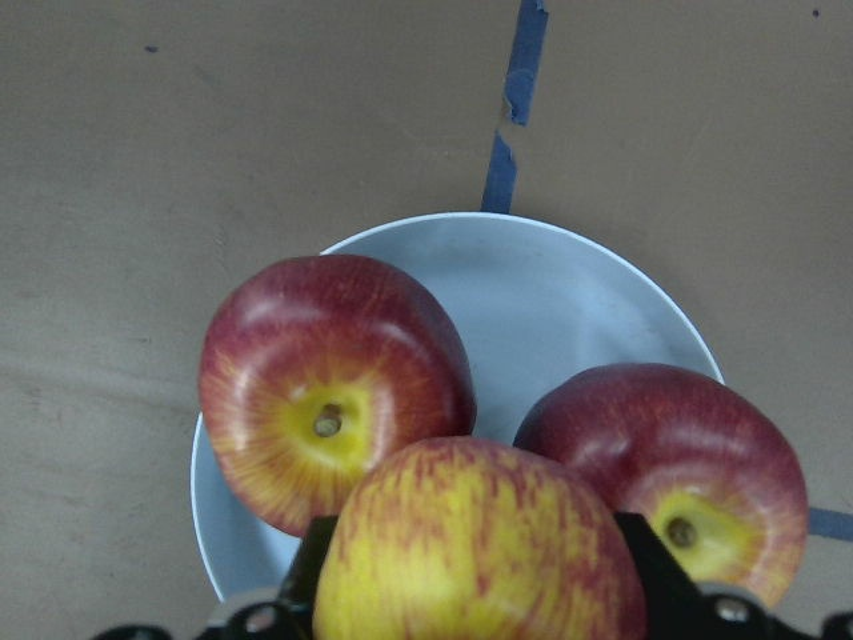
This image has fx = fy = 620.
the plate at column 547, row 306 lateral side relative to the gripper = right
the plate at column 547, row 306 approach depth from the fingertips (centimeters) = 5.8
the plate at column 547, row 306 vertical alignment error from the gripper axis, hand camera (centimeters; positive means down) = -5.9
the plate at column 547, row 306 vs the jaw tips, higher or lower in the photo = higher
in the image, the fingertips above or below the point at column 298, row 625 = above
